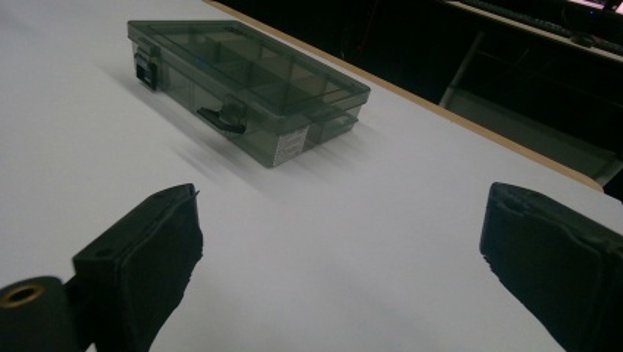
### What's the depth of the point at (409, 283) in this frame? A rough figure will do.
About 0.19 m

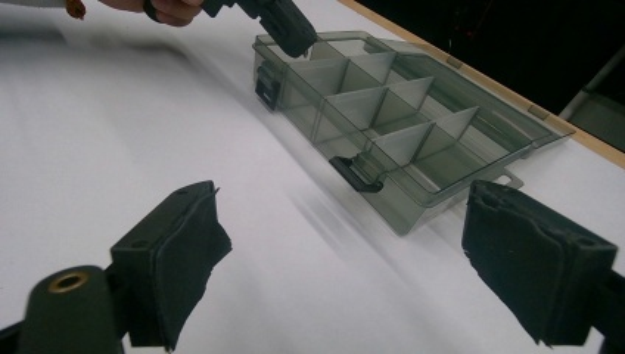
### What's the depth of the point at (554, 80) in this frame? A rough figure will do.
About 1.41 m

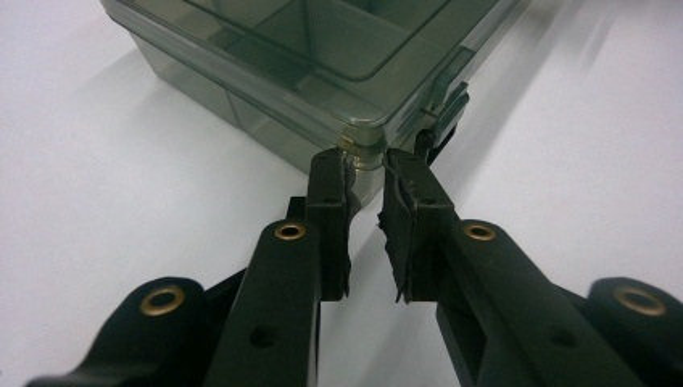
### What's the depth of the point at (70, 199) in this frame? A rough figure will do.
About 0.14 m

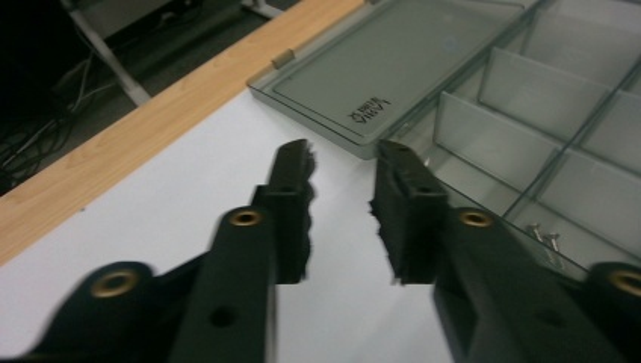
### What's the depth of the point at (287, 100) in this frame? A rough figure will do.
About 0.26 m

